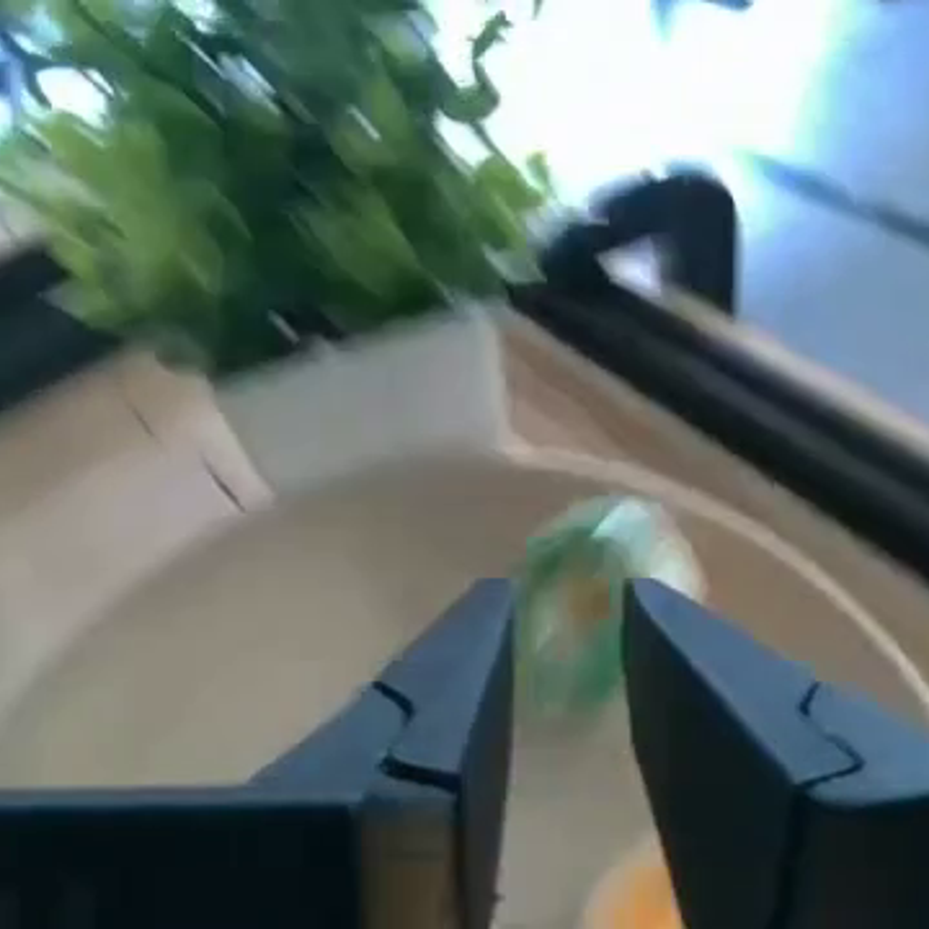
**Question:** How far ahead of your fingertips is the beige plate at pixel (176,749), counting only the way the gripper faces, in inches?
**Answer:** 1.8 in

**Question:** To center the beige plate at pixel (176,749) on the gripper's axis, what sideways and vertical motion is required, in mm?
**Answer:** 78 mm to the left, 59 mm down

